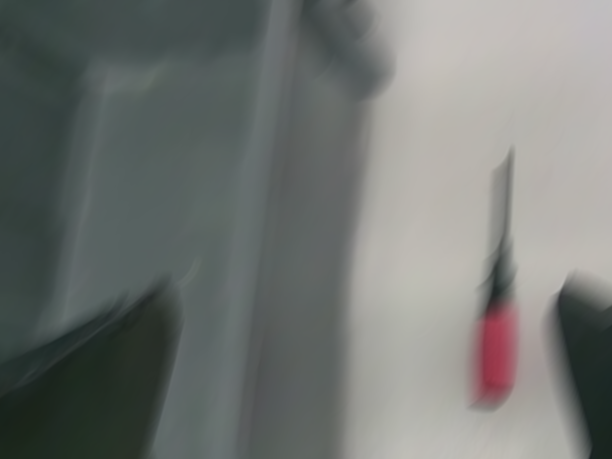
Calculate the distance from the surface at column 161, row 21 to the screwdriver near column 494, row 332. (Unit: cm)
33.1
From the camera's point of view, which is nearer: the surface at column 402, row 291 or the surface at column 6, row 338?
surface at column 402, row 291
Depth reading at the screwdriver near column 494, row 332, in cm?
39.5
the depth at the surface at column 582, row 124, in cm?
42.1
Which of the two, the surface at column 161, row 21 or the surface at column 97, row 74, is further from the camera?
surface at column 97, row 74
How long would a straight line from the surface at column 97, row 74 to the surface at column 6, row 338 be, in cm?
23.5
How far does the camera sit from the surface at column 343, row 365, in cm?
44.8
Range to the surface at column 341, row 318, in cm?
44.7
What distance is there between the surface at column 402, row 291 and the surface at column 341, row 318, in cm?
4.6
